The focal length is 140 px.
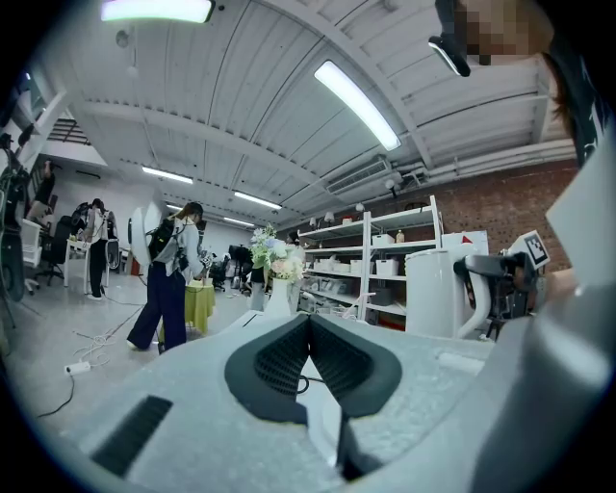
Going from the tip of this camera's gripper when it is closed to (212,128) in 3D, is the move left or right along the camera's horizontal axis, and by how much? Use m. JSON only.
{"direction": "left", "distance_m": 1.495}

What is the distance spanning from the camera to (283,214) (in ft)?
16.44

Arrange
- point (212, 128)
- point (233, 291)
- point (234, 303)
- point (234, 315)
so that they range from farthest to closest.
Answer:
point (233, 291)
point (234, 303)
point (234, 315)
point (212, 128)

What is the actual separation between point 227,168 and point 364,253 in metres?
3.26

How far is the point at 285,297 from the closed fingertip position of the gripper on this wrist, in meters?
0.43

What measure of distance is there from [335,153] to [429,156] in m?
1.55

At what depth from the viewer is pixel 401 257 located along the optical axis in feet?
7.35

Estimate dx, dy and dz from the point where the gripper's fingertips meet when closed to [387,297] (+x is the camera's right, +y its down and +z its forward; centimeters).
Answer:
(109.0, 68.7, 169.8)

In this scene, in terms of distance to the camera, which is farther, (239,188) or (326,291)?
(239,188)

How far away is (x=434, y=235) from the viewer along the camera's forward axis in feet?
6.14

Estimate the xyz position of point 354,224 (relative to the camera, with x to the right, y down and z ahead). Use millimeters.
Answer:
(814, -333, 2469)

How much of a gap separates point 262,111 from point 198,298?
241.9 cm

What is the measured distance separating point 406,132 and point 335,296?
2.81 m

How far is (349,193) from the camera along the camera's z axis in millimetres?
2930

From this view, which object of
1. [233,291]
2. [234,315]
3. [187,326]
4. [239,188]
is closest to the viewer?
[187,326]

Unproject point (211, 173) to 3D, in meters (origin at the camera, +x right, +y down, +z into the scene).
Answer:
(-2.322, -1.681, 2.914)

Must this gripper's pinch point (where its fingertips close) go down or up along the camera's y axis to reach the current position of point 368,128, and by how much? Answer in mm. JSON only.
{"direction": "up", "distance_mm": 1645}

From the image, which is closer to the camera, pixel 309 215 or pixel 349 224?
pixel 349 224

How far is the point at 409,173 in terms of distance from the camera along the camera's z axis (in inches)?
74.94

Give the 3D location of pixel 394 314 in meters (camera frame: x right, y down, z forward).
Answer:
(1.425, 1.174, 2.072)

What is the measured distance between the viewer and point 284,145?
212.6cm

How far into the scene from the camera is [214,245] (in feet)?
15.66

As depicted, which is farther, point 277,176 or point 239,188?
point 239,188

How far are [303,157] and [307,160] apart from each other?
0.10 metres

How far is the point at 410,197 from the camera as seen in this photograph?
229.6 cm

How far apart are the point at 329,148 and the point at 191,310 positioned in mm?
2925

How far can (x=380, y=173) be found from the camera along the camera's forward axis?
7.016 ft
